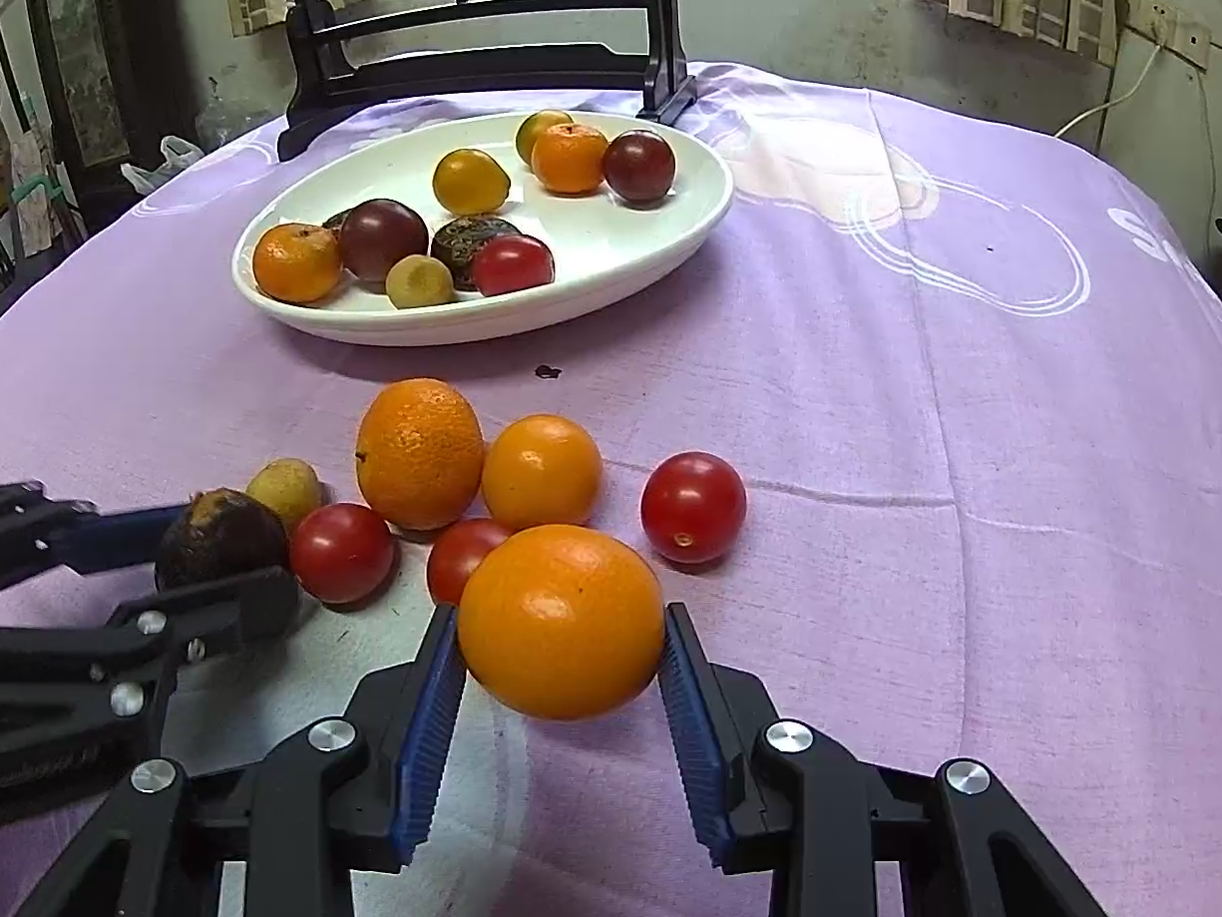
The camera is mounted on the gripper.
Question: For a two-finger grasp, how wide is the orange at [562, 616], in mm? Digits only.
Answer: 37

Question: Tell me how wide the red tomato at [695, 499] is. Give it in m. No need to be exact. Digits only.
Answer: 0.03

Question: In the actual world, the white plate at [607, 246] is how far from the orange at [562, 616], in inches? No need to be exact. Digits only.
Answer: 9

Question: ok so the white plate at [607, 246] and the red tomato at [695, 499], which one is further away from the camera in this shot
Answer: white plate

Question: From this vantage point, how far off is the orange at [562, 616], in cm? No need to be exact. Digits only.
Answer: 10

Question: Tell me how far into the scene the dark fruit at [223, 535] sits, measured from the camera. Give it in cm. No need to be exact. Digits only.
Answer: 14

